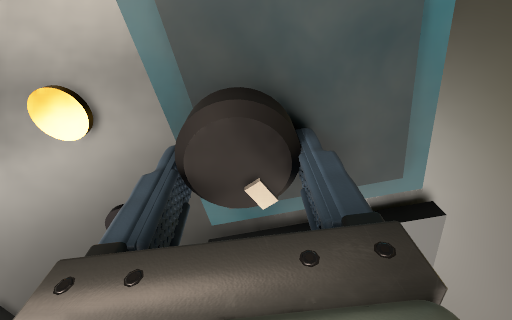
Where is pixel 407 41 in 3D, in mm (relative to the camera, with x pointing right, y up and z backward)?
(75, 59, -122)

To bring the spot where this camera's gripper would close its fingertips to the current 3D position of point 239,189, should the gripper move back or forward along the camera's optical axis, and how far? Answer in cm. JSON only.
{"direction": "back", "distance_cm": 2.2}

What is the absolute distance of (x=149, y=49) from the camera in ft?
0.420

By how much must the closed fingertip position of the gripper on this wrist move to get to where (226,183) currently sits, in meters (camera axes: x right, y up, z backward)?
(-0.007, -0.014, 0.024)

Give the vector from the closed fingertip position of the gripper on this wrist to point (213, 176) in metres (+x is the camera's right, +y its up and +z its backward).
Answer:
(-0.013, -0.010, 0.027)

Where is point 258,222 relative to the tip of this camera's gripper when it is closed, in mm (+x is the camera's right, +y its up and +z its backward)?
(12, -82, -165)

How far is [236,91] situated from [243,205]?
0.061 metres

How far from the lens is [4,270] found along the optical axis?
13.86 inches

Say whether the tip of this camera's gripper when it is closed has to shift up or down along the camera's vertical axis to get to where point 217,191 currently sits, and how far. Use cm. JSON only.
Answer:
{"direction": "down", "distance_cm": 1.9}

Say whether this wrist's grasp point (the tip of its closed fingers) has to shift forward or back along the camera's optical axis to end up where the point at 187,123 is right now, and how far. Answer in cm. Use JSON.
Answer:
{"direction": "back", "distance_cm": 3.6}

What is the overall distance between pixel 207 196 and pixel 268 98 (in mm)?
61

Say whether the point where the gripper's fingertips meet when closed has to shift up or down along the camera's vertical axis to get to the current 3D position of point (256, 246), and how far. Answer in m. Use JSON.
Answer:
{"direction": "down", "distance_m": 0.024}

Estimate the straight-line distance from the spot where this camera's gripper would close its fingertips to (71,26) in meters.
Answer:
0.182

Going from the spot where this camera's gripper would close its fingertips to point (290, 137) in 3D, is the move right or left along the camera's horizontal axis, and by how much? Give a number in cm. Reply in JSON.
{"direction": "right", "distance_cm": 2.5}

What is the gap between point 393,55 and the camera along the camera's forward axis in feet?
0.411

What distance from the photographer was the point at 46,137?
0.816 feet

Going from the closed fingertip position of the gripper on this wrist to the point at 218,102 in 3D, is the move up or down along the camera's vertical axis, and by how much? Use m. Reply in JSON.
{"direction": "up", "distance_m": 0.024}

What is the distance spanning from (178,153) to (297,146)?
60mm

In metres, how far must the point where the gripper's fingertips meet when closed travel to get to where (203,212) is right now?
0.177

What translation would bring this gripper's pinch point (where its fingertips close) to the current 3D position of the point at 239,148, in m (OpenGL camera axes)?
(0.001, 0.004, 0.035)
